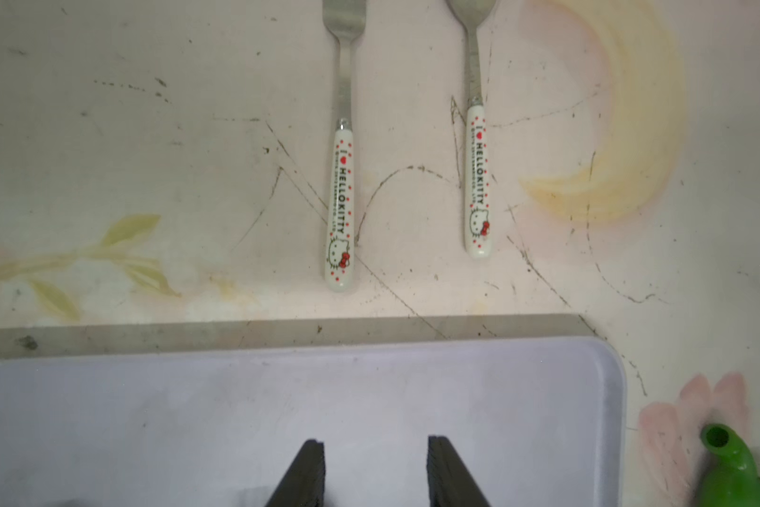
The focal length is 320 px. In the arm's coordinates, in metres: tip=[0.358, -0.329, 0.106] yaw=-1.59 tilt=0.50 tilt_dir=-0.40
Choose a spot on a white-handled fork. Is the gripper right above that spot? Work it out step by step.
White-handled fork: pixel (341, 195)
Going straight down, the gripper lands at: (346, 370)
Offset right in the picture ≈ -0.004 m
Offset up in the picture ≈ 0.090 m
Picture right, in the arm's axes = (cos(yaw), sin(yaw)) = (cos(-1.59), sin(-1.59)) = (-0.019, -1.000)
Picture up, in the arm's axes = (-sin(yaw), cos(yaw)) = (1.000, -0.019)
Move = offset right × picture right + offset up × picture up = -0.004 × (-0.019, -1.000) + 0.090 × (1.000, -0.019) = (0.090, 0.002) m
Target = tip + move = (0.358, -0.329) + (0.090, 0.002) = (0.448, -0.327) m
Length of the move = √(0.090² + 0.002²) = 0.090 m
Lined up (within 0.02 m)? 0.090 ≥ 0.02, so no
